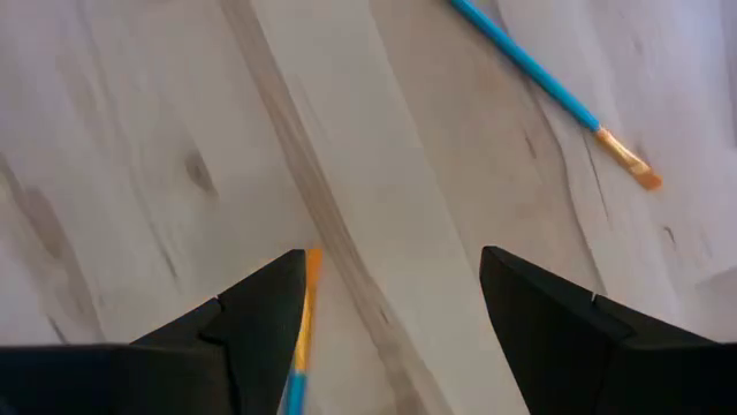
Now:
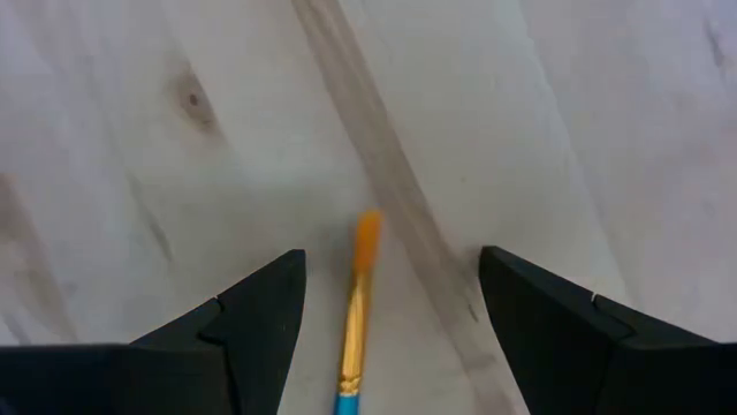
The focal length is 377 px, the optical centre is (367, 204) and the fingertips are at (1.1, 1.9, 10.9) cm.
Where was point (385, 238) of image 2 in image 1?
[325, 266]
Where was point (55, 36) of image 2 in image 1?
[98, 122]
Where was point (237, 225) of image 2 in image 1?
[225, 255]
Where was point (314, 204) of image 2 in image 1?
[278, 242]
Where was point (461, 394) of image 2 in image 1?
[377, 375]
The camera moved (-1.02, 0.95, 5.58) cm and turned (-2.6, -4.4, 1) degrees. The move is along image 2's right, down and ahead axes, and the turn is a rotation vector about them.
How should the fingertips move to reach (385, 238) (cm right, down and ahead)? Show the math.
Same point in image 1: (325, 266)
Lens distortion: small
With the camera's turn undone = (325, 266) rotated by (2.6, 4.4, -1) degrees = (355, 249)
Parallax in x = 355 - 385 = -30 px
Pixels from centre = 355 - 367 = -12 px
Depth = (focal length × move right - pixels from centre × move ahead) / parallax = (377 × (-1.02) - (-12) × 5.58) / (-30) = (-384.54 - (-66.96)) / (-30) = -317.58 / (-30) = 10.6 cm
Right of the camera = (x - centre x) × depth / focal length = (385 - 367) × 10.6 / 377 = 0.5 cm
Down from the camera = (y - centre y) × depth / focal length = (238 - 204) × 10.6 / 377 = 1.0 cm
Offset = (right, down, depth) - fingertips = (0.5, 1.0, 10.6) - (1.1, 1.9, 10.9) = (-0.6, -0.9, -0.3) cm
Between the fingers? yes
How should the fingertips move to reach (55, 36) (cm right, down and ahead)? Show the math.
Same point in image 1: (98, 122)
Lens distortion: small
With the camera's turn undone = (98, 122) rotated by (2.6, 4.4, -1) degrees = (136, 113)
Parallax in x = 136 - 55 = 81 px
Pixels from centre = 136 - 367 = -231 px
Depth = (focal length × move right - pixels from centre × move ahead) / parallax = (377 × (-1.02) - (-231) × 5.58) / 81 = (-384.54 - (-1288.98)) / 81 = 904.44 / 81 = 11.2 cm
Right of the camera ≈ -9.4 cm
Down from the camera ≈ -5.1 cm
Offset = (right, down, depth) - fingertips = (-9.4, -5.1, 11.2) - (1.1, 1.9, 10.9) = (-10.5, -7.0, 0.3) cm
Between the fingers? no
